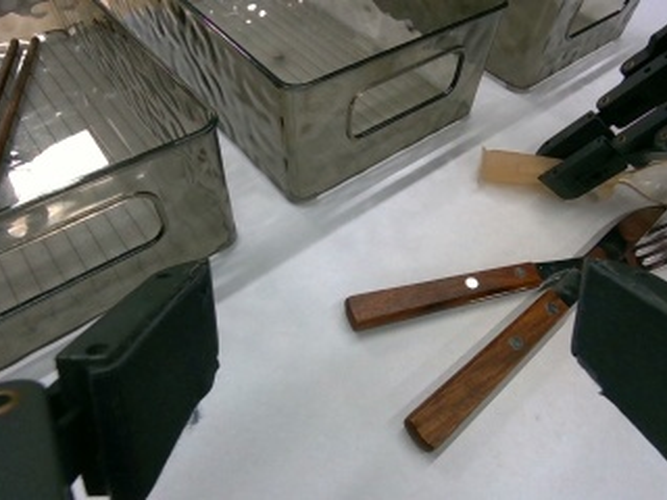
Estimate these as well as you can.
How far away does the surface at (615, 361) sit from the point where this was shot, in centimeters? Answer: 8.2 cm
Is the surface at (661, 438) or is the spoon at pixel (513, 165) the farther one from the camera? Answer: the spoon at pixel (513, 165)
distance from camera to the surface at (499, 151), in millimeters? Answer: 268 mm
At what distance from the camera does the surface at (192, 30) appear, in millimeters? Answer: 248 mm
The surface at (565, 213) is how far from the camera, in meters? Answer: 0.257 m
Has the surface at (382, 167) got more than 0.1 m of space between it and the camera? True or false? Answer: true
